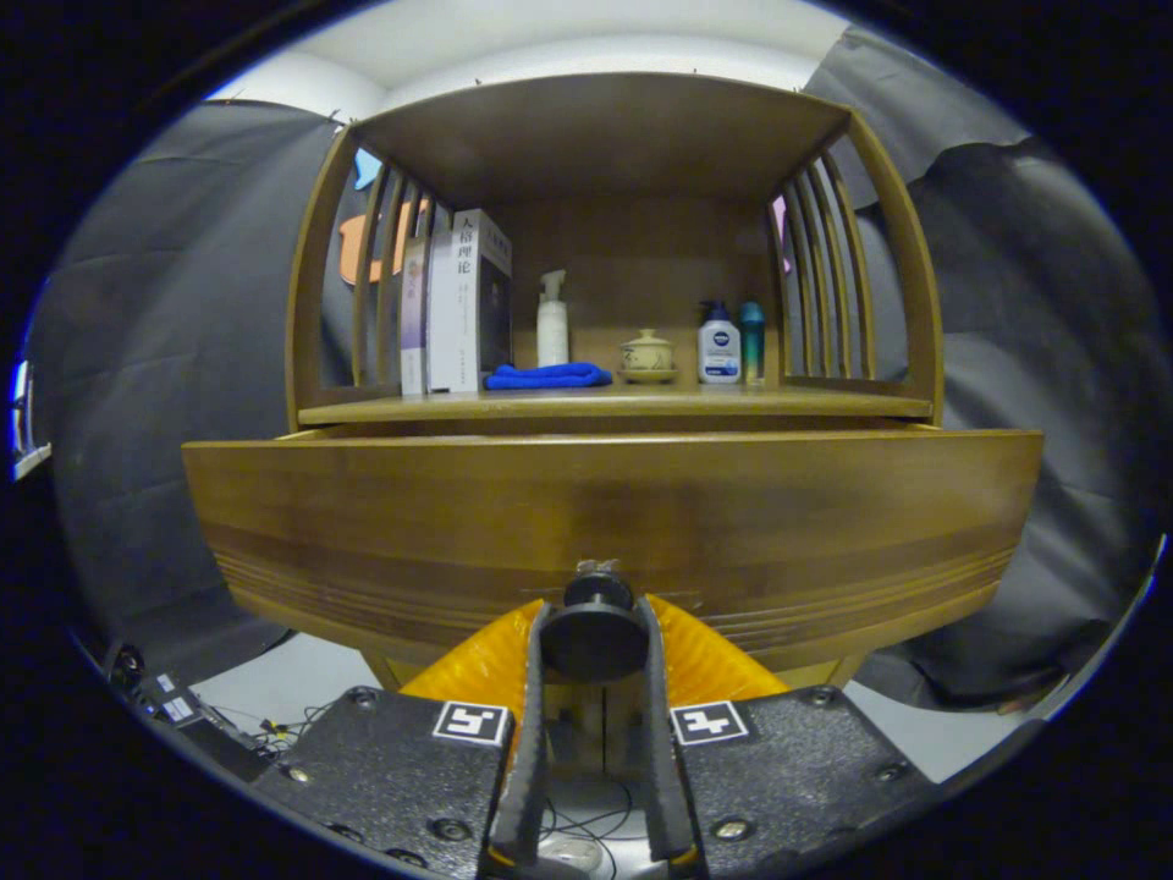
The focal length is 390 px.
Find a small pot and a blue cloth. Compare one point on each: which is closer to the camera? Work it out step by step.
Small pot: at (648, 352), depth ~ 50.8 cm
Blue cloth: at (572, 374), depth ~ 45.2 cm
Depths: 45.2 < 50.8
Closer to the camera: blue cloth
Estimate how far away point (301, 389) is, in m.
0.27
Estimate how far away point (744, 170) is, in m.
0.40
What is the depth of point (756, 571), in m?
0.14
